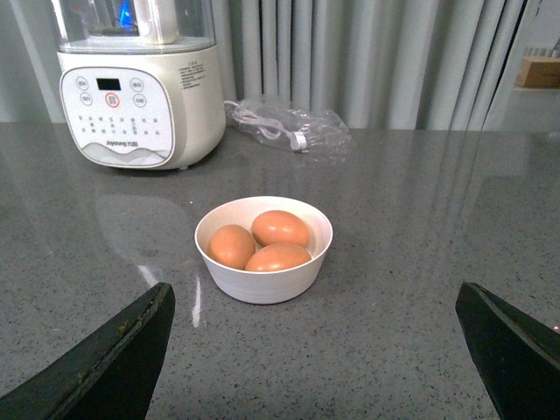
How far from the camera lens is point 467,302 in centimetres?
9.5

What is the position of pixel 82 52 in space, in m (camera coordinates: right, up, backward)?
(-0.246, 0.201, -0.428)

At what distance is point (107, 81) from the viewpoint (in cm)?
43.2

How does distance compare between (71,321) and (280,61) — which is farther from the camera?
(280,61)

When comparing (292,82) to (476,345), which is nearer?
(476,345)

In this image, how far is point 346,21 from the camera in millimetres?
642

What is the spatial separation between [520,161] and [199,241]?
54.9cm

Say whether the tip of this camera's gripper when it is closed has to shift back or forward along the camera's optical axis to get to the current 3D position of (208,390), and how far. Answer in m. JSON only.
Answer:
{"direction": "forward", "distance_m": 0.127}

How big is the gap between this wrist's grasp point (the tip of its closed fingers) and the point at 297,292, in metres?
0.197

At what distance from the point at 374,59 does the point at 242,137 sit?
0.291m

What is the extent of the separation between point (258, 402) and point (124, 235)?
0.244m

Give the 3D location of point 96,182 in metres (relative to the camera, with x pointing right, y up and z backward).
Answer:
(-0.264, 0.046, -0.496)

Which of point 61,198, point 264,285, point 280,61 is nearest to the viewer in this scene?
point 264,285

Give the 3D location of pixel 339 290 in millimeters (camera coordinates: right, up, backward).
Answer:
(52, -67, -307)

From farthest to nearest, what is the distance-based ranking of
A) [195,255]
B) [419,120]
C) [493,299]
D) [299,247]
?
[419,120], [195,255], [299,247], [493,299]

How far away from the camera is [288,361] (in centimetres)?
24.6

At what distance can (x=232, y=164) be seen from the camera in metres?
0.554

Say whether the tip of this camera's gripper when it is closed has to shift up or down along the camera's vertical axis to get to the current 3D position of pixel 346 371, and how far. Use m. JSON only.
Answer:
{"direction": "down", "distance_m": 0.086}

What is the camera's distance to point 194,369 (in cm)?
24.0

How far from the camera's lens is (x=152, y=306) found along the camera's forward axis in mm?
87

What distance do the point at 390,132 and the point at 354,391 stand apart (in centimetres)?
57.6

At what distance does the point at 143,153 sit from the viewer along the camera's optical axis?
18.76 inches

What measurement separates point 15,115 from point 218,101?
0.544m

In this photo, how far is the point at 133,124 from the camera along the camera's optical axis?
457 mm

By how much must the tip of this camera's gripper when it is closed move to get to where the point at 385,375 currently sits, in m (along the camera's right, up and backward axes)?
(0.063, -0.088, -0.136)

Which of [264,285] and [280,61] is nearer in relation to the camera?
[264,285]

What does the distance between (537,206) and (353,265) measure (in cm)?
28.0
